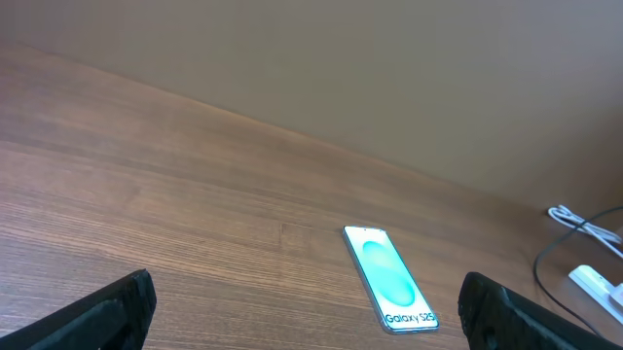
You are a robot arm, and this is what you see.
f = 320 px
Q: does point (320, 174) exceed 300 millimeters in distance from the camera
Answer yes or no.
A: yes
Q: Can you measure point (163, 286) to point (374, 224)?
A: 294 millimeters
Q: What's the depth of point (380, 61) in this frame?
A: Around 571 millimeters.
Q: Report the depth value at point (241, 91).
A: The depth is 579 millimeters.
Q: For this image, determine the depth of point (374, 224).
A: Its depth is about 461 millimeters.
Q: depth of point (482, 17)
A: About 546 millimeters from the camera.
Q: Which has the larger distance to the camera, point (463, 27) or point (163, 286)?
A: The farther one is point (463, 27).
Q: Distance between point (380, 61) and point (482, 17) please
A: I get 189 millimeters.
